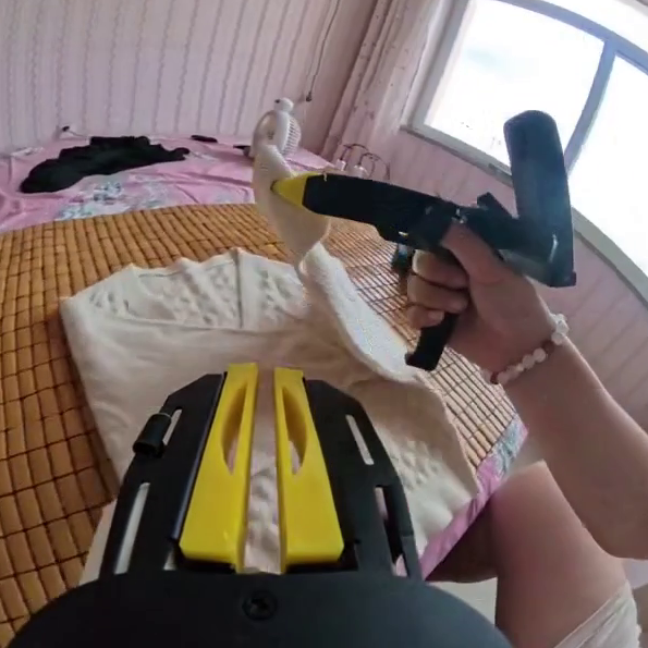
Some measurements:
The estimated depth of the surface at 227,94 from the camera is 1525 millimetres.
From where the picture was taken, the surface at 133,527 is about 50 millimetres away.
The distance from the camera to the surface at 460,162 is 1805 millimetres.
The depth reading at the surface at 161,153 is 1022 millimetres.
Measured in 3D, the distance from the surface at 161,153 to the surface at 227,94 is 870 millimetres.
